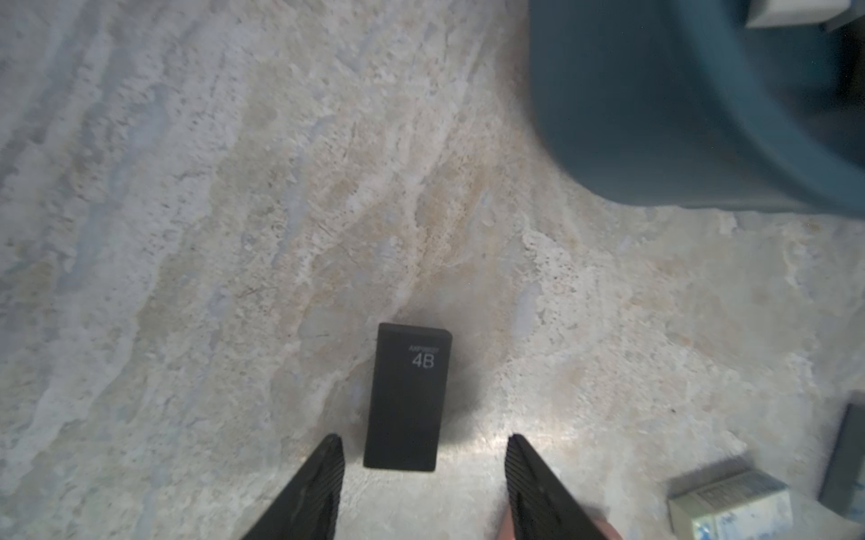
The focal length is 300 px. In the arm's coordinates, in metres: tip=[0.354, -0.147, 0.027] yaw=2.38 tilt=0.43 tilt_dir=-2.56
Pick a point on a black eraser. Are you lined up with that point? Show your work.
Black eraser: pixel (406, 398)
Where the gripper would land: (425, 435)
Offset right in the image ≈ -0.006 m
Offset up in the image ≈ 0.012 m
Image right, in the arm's axes = (cos(yaw), sin(yaw)) = (cos(2.38), sin(2.38)) = (-0.724, 0.690)
Image up, in the arm's axes = (-sin(yaw), cos(yaw)) = (-0.690, -0.724)
Move = offset right × image right + offset up × image up = -0.006 × (-0.724, 0.690) + 0.012 × (-0.690, -0.724) = (-0.004, -0.013) m
Goal = tip + move = (0.354, -0.147) + (-0.004, -0.013) = (0.350, -0.160) m
Length of the move = √((-0.004)² + (-0.013)²) = 0.014 m
Lined up (within 0.02 m)? 0.014 < 0.02, so yes
